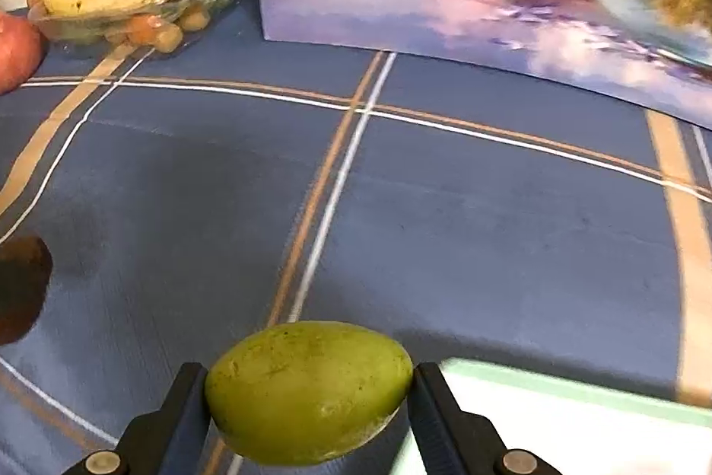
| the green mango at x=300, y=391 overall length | 5.0 centimeters |
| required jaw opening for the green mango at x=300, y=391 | 3.5 centimeters |
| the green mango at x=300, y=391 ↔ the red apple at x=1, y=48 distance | 42.0 centimeters |
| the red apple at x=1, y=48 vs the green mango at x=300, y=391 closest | the green mango |
